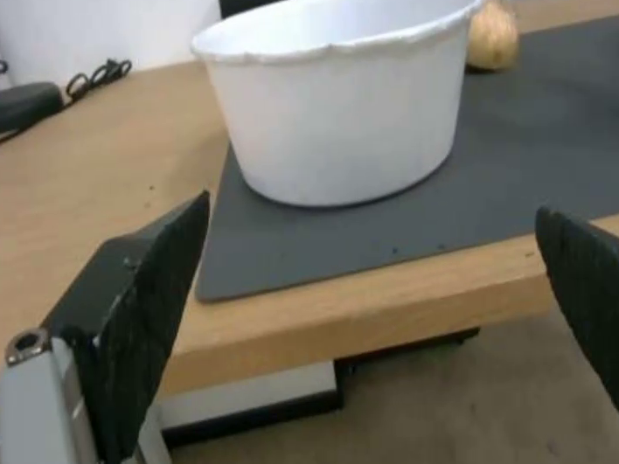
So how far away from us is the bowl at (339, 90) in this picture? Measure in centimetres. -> 25.6
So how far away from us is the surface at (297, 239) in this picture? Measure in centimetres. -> 28.5
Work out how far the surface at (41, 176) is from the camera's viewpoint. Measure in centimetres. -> 46.7
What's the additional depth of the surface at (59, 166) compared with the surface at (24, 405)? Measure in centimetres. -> 41.8
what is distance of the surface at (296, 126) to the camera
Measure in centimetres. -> 27.4
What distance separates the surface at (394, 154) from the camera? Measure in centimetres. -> 28.6
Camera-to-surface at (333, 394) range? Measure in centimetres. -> 117.7
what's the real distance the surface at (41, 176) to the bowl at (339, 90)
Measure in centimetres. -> 37.0
